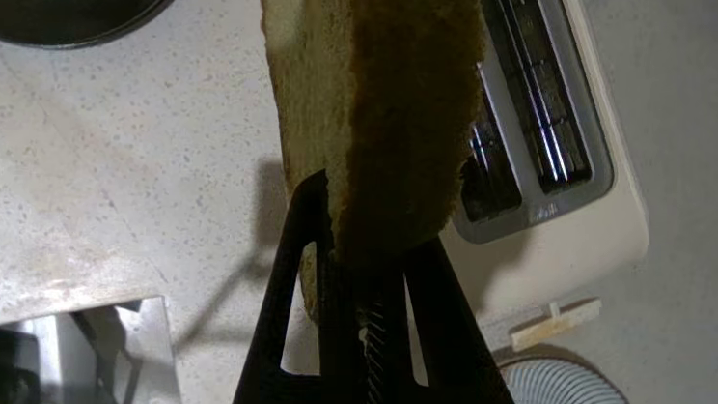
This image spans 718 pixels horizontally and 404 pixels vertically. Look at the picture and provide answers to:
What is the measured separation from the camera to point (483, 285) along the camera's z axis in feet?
0.985

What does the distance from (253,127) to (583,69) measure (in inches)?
8.62

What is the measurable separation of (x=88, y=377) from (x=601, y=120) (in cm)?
35.4

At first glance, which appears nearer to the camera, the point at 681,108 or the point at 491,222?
the point at 491,222

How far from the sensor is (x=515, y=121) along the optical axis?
30.6 cm

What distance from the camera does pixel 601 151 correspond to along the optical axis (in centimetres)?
31.4

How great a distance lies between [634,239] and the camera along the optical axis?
0.324m

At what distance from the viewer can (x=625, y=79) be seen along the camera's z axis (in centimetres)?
54.3

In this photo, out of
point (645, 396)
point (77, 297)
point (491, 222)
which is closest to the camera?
point (491, 222)

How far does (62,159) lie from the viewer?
0.400 m

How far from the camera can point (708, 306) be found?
0.551m

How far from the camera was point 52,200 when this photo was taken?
1.301ft

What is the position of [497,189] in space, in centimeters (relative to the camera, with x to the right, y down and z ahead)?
(6.4, -0.5, 30.1)

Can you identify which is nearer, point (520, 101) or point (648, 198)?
point (520, 101)

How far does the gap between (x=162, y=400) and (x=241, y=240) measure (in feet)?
0.406

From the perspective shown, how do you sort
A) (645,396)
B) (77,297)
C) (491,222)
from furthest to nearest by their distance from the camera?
(645,396) > (77,297) > (491,222)

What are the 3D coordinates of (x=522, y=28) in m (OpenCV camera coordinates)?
(0.077, -0.083, 0.312)

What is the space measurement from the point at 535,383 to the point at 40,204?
0.376 m

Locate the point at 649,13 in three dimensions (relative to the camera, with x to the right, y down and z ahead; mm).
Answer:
(241, -157, 553)

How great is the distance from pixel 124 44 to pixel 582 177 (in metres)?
0.304

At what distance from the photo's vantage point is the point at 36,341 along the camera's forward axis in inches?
15.46

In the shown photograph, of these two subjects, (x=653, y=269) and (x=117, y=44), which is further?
(x=653, y=269)

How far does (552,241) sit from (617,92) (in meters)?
0.282
